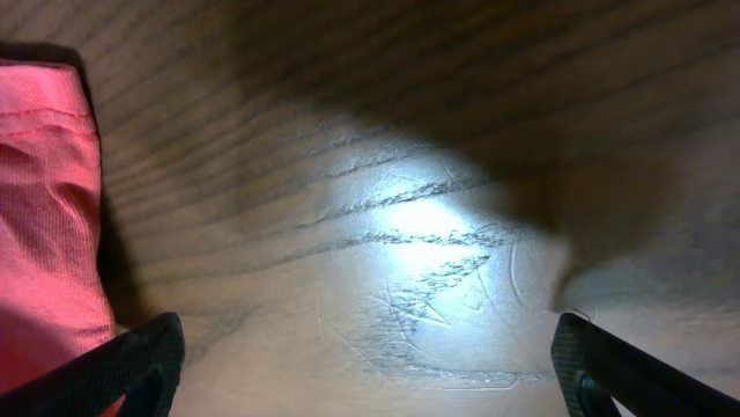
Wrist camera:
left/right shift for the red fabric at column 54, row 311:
10.4 centimetres to the left.
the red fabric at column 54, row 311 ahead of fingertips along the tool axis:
2.5 centimetres.
